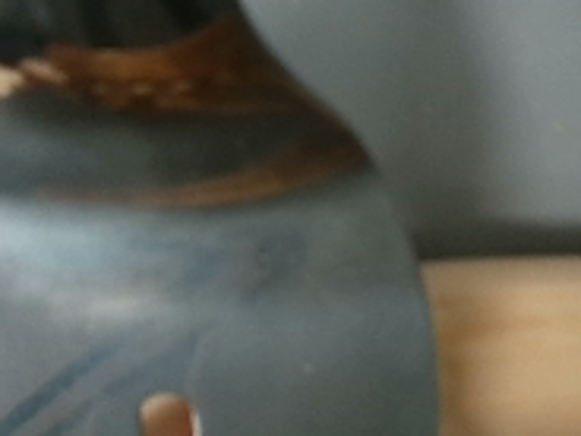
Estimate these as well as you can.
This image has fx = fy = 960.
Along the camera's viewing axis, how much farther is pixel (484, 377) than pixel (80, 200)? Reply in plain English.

Close to 3.3 centimetres.

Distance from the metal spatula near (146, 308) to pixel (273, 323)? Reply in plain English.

Around 1.1 centimetres.

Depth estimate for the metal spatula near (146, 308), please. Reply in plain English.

Approximately 8.1 centimetres.

